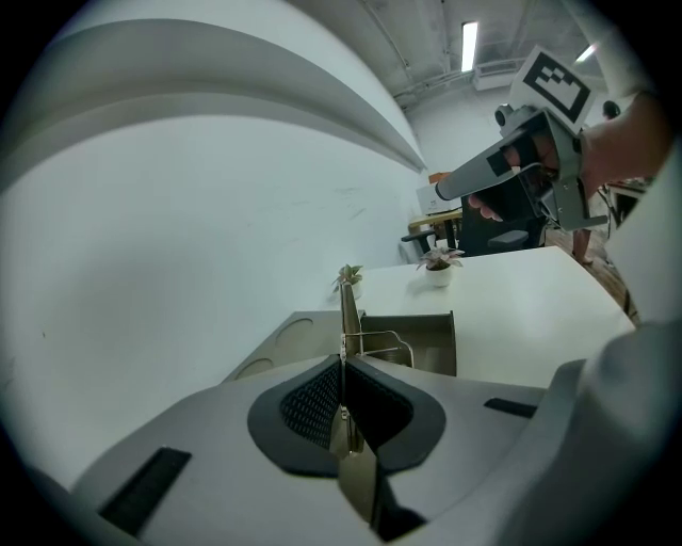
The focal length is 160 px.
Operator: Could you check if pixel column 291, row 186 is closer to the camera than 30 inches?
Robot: Yes
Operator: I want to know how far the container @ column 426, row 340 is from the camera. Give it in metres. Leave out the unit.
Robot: 0.207
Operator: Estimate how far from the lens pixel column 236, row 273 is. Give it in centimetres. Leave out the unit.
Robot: 27.7
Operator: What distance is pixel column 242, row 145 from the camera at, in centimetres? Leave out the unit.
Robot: 28.6
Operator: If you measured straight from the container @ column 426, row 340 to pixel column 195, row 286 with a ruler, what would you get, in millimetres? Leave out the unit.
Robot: 378
